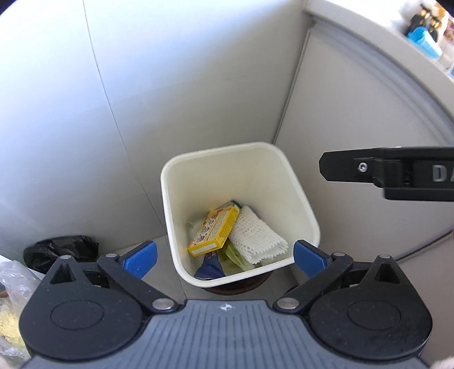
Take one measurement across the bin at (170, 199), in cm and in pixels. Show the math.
Real size ≈ 22.5 cm
Edges: (166, 228), (305, 195)
Apparent size = √((305 − 166)² + (228 − 195)²) = 143 px
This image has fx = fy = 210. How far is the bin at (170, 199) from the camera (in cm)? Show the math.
Depth = focal length × real size ÷ apparent size = 210 × 22.5 ÷ 143 = 33.0 cm
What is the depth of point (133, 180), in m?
0.42
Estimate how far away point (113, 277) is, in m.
0.07
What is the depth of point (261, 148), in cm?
36.6
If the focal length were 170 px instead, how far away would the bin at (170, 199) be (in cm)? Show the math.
Depth = focal length × real size ÷ apparent size = 170 × 22.5 ÷ 143 = 26.7 cm
